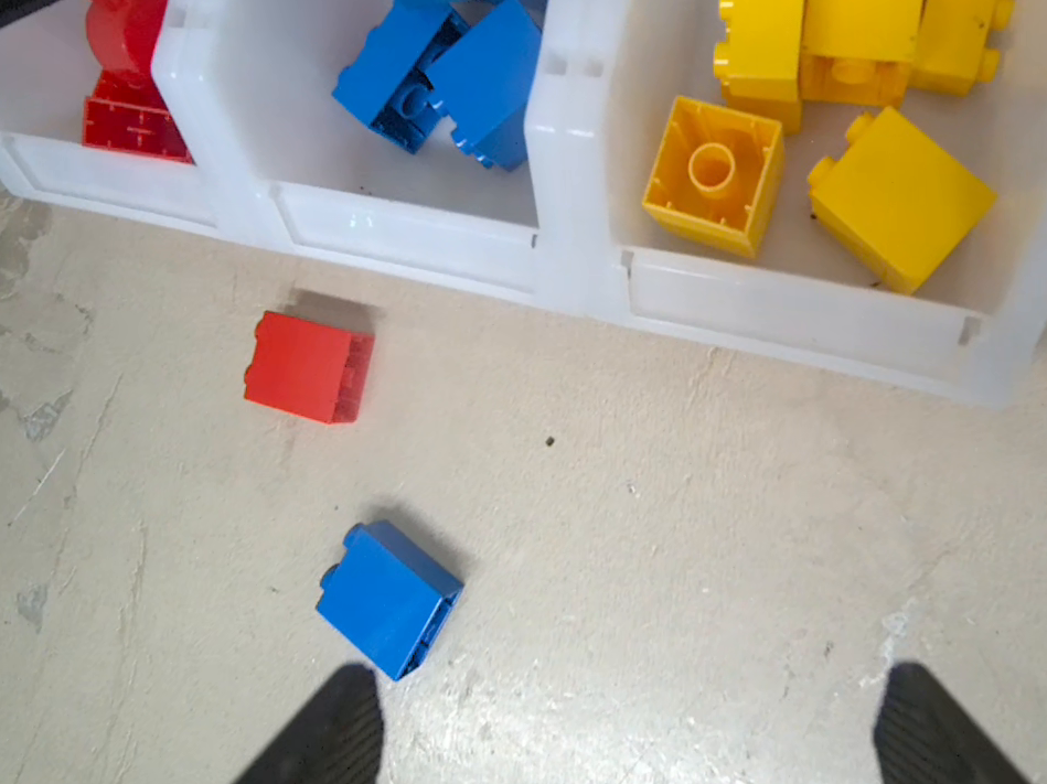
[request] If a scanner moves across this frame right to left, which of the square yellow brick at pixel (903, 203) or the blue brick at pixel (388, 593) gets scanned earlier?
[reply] The square yellow brick.
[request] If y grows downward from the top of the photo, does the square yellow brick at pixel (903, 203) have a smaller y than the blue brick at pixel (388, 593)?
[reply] Yes.
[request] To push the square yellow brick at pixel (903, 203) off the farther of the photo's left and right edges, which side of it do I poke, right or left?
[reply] Right.
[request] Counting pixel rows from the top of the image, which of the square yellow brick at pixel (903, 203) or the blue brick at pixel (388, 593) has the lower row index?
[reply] The square yellow brick.
